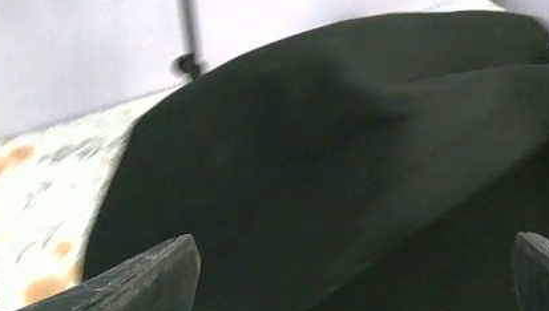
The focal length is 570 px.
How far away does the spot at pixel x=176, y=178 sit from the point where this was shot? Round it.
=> The depth of the spot at pixel x=176, y=178 is 22 cm.
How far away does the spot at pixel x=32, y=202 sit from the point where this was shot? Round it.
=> The depth of the spot at pixel x=32, y=202 is 68 cm.
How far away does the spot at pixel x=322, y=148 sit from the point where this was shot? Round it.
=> The depth of the spot at pixel x=322, y=148 is 20 cm.
